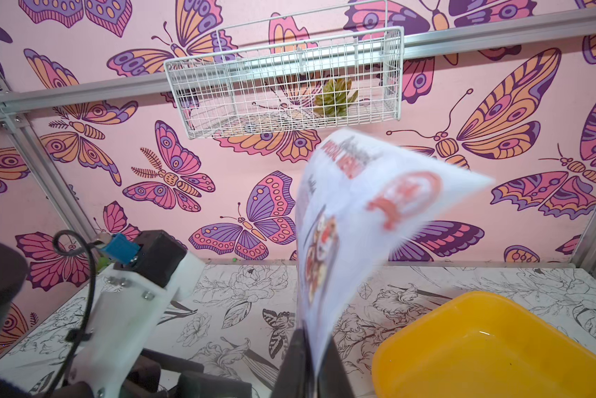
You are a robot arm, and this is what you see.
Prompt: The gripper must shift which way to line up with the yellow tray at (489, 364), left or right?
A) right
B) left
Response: A

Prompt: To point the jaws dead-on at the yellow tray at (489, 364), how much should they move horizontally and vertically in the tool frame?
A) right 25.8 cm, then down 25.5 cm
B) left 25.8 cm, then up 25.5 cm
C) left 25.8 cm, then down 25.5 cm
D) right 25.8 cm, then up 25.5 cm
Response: A

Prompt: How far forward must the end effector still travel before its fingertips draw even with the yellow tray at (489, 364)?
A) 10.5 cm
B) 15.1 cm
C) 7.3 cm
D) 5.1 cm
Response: B

